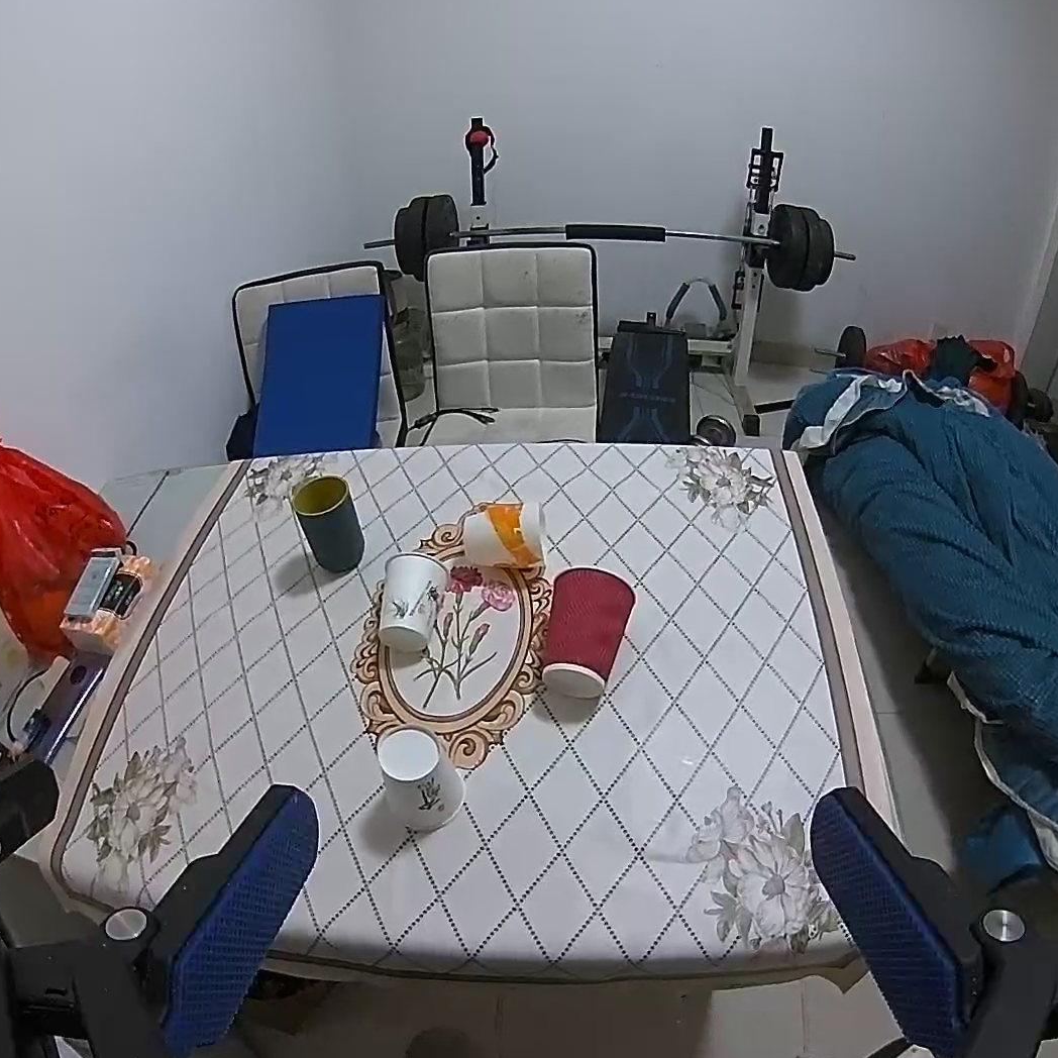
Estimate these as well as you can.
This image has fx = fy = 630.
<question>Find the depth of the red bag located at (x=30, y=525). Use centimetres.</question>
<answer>61.6 centimetres</answer>
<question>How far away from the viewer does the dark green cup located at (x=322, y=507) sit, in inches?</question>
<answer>28.0 inches</answer>
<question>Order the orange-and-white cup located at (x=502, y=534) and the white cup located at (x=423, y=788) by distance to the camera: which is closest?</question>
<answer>the white cup</answer>
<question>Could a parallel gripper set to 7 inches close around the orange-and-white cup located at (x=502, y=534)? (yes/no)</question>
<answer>yes</answer>
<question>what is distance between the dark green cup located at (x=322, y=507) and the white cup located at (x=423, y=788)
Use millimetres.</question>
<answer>394 millimetres</answer>
